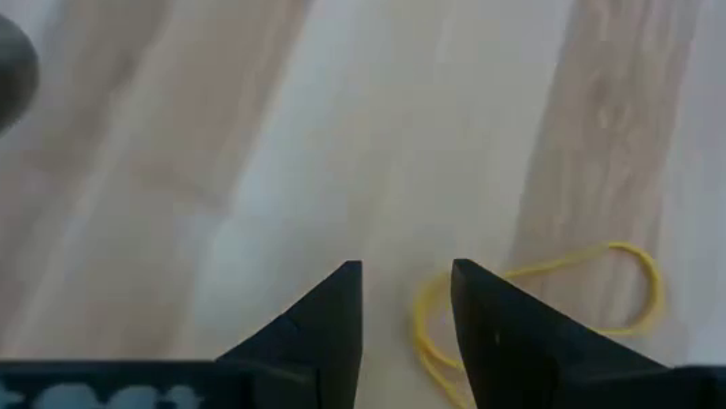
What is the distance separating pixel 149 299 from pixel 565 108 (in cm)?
14.7

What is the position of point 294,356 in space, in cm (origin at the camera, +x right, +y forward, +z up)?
(-0.9, 6.2, -2.1)

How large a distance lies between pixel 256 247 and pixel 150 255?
3.1cm

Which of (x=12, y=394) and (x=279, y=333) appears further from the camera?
(x=279, y=333)

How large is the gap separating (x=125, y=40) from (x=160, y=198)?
2.14 inches

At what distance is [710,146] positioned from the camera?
15.1 cm

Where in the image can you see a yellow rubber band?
(555, 266)

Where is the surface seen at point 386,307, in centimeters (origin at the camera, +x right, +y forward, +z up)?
(0.7, 13.4, -3.1)

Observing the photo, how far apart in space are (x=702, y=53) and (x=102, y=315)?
0.721 ft

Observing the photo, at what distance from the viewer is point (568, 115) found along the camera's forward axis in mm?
150

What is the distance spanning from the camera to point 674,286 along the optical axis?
14.1cm

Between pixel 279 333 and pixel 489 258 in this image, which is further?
pixel 489 258

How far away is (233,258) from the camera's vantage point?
0.134m

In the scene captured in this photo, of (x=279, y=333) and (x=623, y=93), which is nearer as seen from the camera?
(x=279, y=333)

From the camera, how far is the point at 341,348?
69 mm

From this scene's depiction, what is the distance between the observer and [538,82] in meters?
0.151

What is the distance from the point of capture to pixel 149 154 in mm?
138

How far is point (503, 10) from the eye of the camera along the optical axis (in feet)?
0.509
